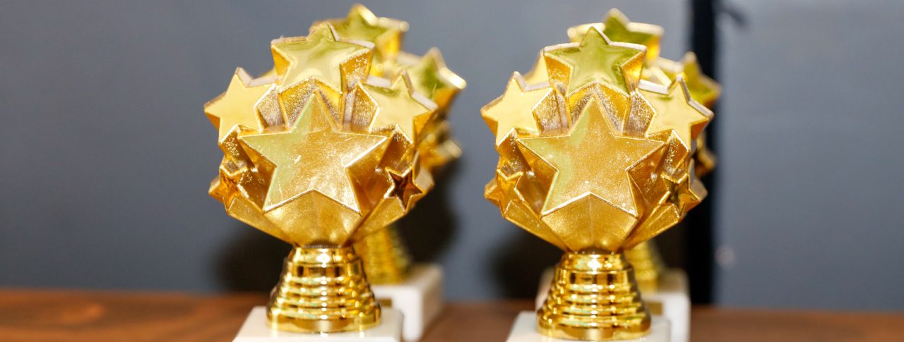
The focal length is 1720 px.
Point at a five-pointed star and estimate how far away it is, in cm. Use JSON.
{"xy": [590, 161], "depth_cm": 41.9}
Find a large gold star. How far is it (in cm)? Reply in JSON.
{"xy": [315, 158], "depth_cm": 42.8}
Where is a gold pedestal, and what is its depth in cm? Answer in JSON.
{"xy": [323, 292], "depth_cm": 44.1}
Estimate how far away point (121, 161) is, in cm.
56.9
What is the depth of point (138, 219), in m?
0.574
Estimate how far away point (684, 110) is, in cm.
42.5
